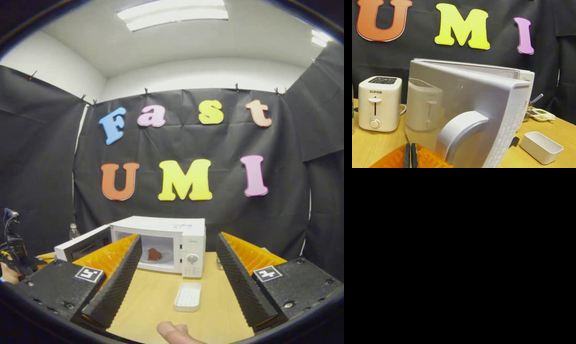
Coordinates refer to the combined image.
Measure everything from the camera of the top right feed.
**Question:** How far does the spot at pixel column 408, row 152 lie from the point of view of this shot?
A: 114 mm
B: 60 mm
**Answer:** A: 114 mm

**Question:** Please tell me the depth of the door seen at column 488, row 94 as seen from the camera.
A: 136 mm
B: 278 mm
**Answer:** A: 136 mm

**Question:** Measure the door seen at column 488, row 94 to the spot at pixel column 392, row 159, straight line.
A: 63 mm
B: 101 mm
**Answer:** B: 101 mm

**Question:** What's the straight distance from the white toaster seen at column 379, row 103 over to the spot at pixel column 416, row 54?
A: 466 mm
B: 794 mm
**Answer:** A: 466 mm

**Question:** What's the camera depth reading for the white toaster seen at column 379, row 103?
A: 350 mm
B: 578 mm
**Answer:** A: 350 mm

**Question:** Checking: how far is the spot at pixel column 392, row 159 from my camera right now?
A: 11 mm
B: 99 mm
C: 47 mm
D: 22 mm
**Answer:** B: 99 mm

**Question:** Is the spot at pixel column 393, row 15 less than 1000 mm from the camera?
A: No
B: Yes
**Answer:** B: Yes

